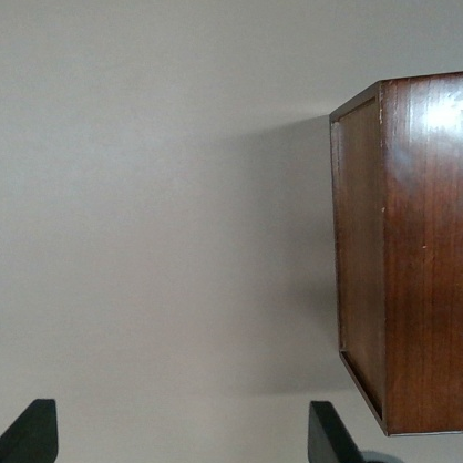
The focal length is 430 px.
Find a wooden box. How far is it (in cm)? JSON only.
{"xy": [445, 160], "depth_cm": 37.8}
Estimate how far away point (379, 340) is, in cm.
43.2
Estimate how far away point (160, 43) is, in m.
0.573
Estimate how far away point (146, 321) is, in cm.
64.7
